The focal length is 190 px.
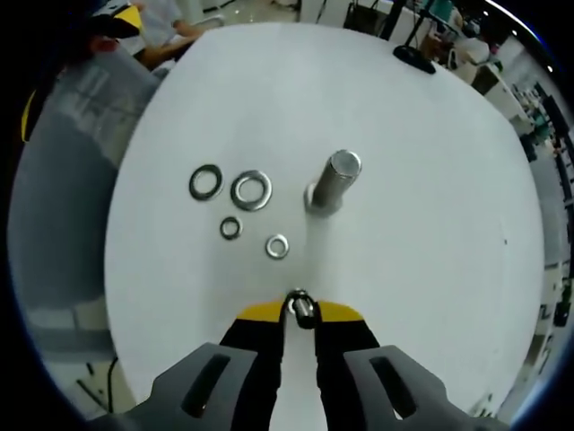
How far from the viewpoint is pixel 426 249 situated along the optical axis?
15.2cm

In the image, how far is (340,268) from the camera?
0.144 metres

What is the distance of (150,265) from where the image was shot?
0.444 feet

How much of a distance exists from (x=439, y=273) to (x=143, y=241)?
0.297 meters

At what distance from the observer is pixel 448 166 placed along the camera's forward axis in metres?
0.177

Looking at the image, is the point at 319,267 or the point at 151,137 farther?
the point at 151,137

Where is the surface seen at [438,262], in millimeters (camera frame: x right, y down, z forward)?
(149, 44, 150)

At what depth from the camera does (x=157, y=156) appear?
159mm

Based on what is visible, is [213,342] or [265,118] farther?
[265,118]

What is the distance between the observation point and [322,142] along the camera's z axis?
0.551 feet

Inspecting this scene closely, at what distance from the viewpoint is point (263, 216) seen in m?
0.150

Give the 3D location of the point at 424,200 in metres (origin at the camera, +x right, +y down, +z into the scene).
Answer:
(0.136, -0.019, 0.163)

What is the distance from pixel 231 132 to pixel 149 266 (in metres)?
0.151

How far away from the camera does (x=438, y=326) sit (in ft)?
0.443

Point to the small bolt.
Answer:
[302, 308]

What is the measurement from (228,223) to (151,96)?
25.4cm

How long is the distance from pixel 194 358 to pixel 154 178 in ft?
0.571
